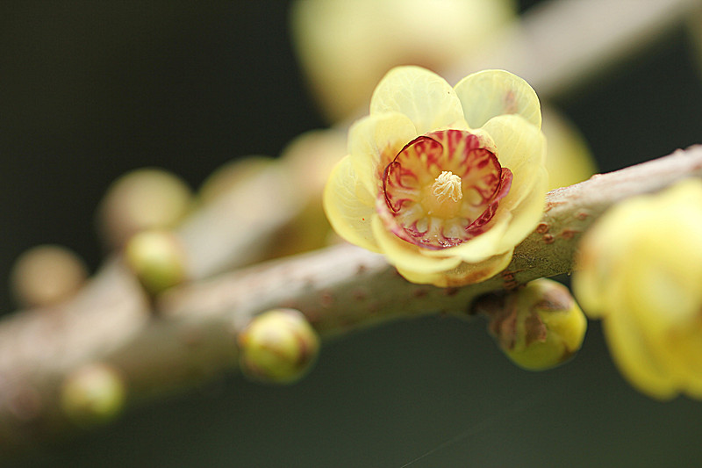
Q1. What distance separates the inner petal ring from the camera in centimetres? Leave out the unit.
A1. 8.6

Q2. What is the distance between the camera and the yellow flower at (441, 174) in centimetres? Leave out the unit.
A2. 8.6

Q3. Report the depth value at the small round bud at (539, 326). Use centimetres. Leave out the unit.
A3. 8.7

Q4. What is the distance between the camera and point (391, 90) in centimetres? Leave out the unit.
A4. 8.3

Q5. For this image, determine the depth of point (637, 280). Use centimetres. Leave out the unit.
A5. 7.0

